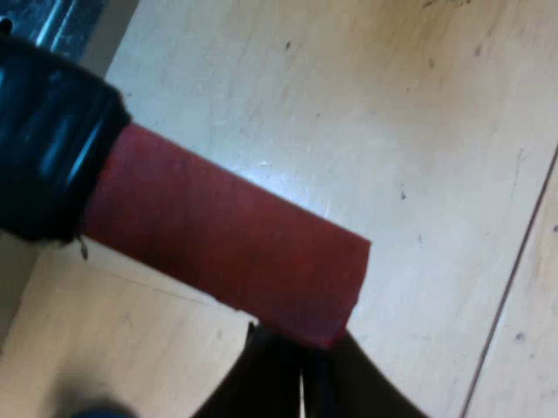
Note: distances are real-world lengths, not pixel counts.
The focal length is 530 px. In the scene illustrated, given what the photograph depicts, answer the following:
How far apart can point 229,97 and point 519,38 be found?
183mm

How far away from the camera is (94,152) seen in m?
0.078

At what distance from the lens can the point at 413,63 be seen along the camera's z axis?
0.307 meters

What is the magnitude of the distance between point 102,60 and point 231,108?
0.238 ft

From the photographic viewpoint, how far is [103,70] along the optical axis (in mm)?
234

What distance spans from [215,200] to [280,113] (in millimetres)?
215

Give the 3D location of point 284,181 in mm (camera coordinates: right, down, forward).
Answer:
(-1, -22, 287)

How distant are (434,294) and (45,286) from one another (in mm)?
207

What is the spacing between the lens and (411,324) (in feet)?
0.985

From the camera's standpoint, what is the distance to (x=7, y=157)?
75 millimetres

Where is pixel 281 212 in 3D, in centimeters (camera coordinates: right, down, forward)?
(-0.1, -0.1, 8.2)

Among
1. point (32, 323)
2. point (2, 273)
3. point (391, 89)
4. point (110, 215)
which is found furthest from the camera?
point (391, 89)

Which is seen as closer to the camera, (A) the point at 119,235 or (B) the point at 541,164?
(A) the point at 119,235

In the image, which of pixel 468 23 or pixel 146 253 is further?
pixel 468 23

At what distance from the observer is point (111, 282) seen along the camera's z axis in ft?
0.870

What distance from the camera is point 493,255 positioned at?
1.030ft

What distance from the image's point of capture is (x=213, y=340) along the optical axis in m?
0.275

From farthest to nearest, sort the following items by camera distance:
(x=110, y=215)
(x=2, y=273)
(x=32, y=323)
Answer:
(x=32, y=323) > (x=2, y=273) > (x=110, y=215)

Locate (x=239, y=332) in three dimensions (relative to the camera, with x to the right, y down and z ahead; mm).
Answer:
(-25, 58, 278)

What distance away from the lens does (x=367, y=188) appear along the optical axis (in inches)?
11.72

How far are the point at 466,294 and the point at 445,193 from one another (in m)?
0.060

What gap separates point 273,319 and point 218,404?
0.049ft

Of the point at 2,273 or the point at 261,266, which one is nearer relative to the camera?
the point at 261,266
